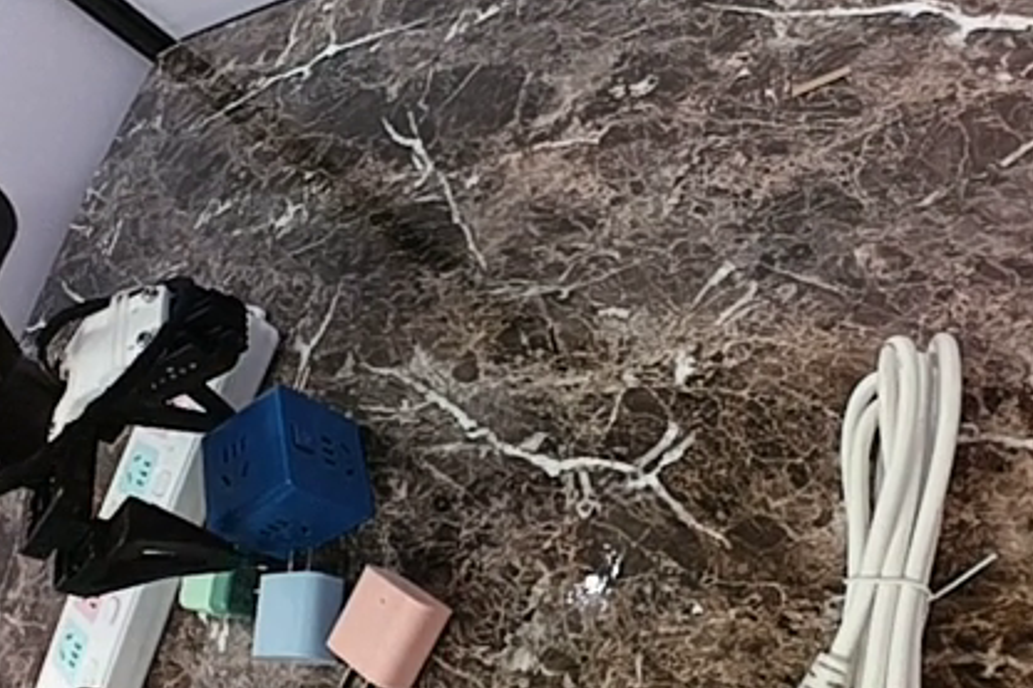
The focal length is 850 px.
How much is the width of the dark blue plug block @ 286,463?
8.5 cm

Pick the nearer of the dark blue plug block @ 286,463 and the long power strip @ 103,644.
The dark blue plug block

